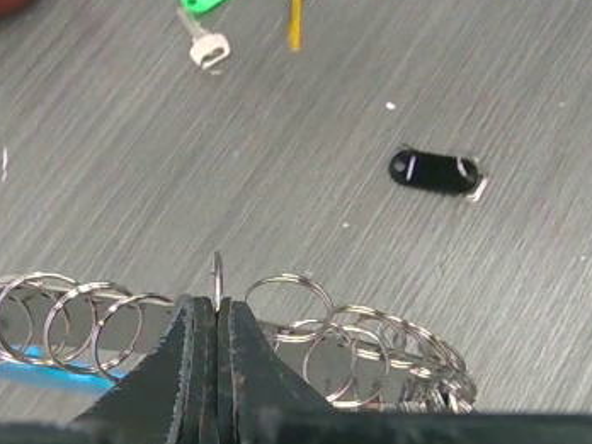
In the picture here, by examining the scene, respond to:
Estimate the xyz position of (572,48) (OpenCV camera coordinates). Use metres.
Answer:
(0.164, -0.103, 0.414)

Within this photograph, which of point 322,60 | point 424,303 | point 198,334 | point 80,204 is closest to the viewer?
point 198,334

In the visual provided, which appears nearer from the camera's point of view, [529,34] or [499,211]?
[499,211]

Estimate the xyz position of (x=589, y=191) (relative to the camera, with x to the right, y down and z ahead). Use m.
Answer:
(0.159, -0.017, 0.381)

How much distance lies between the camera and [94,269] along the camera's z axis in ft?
1.23

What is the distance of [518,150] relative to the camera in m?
0.39

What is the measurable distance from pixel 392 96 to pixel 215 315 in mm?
304

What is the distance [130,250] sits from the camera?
37.8cm

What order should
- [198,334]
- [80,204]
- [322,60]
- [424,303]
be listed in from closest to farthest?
[198,334] < [424,303] < [80,204] < [322,60]

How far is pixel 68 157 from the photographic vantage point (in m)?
0.40

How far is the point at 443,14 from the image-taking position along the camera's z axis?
1.402 feet

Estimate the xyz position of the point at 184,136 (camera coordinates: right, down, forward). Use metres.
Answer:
(-0.068, -0.052, 0.404)

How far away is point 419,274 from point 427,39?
0.15 meters

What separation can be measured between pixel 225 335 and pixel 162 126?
31.1cm

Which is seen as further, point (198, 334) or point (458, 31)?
point (458, 31)

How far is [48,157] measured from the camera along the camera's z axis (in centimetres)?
40.3

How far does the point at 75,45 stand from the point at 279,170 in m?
0.17

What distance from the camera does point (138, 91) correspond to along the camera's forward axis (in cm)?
41.8

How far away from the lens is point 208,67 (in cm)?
42.1

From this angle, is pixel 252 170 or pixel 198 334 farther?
pixel 252 170

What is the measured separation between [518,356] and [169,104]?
24.6cm

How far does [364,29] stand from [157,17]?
0.446ft

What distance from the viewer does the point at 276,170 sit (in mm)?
392
